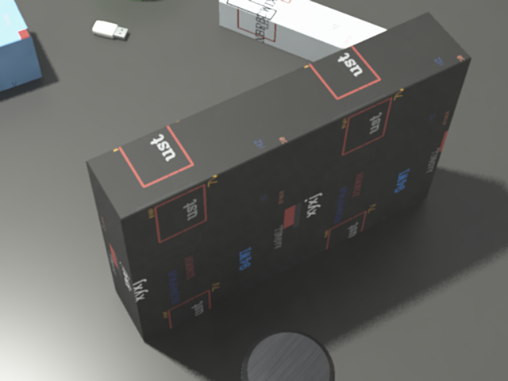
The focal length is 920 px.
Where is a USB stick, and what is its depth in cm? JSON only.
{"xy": [109, 30], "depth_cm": 97.4}
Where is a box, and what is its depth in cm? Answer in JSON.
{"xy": [295, 25], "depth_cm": 94.3}
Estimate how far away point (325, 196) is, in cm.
75.7
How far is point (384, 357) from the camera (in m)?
0.784
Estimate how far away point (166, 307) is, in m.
0.759
